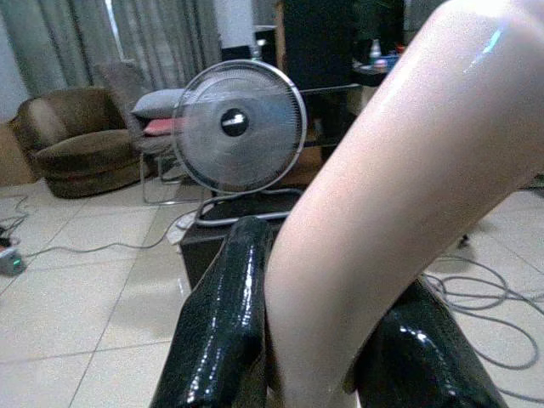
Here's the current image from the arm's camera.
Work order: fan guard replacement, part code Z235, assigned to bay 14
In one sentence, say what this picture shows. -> A room with a tiled floor, a round fan, and chairs in the background, with a large smooth pale object between glossy black gripper parts in the foreground.
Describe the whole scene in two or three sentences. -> A glossy black gripper and a long, smooth, pale object fill much of the foreground. Behind them, a round fan stands on a dark box, with a brown armchair and a chair holding cushions to the left. Cables lie across the light tiled floor, and grey curtains hang at the back.
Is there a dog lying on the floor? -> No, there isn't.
What's the camera's distance to pixel (461, 224)? Measure in centimeters. Digits only. -> 6.7
Give the depth of the round fan at (240, 127) relative to the camera. Measure in centimeters. Digits only. -> 104.0
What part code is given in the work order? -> Z235
